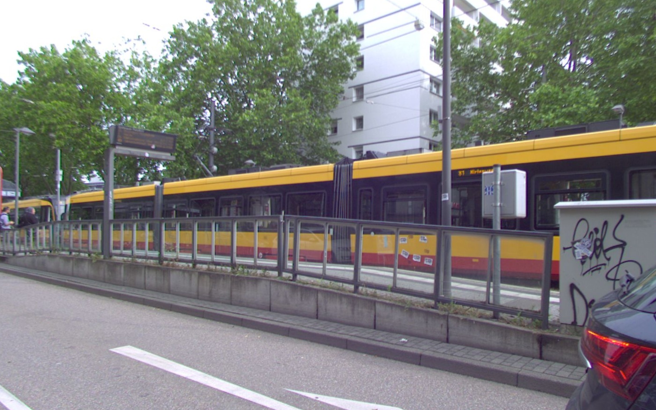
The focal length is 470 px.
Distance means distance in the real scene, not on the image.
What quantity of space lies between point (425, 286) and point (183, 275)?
15.4ft

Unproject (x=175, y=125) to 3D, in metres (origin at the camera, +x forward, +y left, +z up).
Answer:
(35.30, 11.30, 5.74)

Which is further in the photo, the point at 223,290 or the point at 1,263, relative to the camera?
the point at 1,263

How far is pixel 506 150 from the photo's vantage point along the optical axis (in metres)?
10.7

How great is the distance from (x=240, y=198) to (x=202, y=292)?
30.9 feet

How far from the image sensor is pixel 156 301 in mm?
8587

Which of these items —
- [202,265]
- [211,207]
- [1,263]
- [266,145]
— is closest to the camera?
[202,265]

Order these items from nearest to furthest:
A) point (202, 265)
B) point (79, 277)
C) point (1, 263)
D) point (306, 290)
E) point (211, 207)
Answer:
point (306, 290), point (202, 265), point (79, 277), point (1, 263), point (211, 207)

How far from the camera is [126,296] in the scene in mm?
9234

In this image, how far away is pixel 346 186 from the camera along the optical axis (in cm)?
1403

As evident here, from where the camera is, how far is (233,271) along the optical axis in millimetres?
7839

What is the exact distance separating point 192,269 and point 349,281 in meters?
3.85

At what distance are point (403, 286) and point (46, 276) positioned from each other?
11.4 meters

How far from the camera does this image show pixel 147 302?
869cm

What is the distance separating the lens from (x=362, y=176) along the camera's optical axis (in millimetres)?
13532

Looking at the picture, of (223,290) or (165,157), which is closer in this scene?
(223,290)

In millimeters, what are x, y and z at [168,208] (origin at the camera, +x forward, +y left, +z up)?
(21211, 7177, -162)

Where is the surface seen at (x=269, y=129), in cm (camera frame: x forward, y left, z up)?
(3632, 451, 565)

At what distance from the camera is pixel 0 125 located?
169ft

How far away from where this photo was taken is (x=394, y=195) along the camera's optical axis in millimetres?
15362

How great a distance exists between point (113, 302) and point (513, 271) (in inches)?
334

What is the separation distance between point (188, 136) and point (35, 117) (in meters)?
16.2

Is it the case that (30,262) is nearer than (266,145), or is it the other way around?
(30,262)
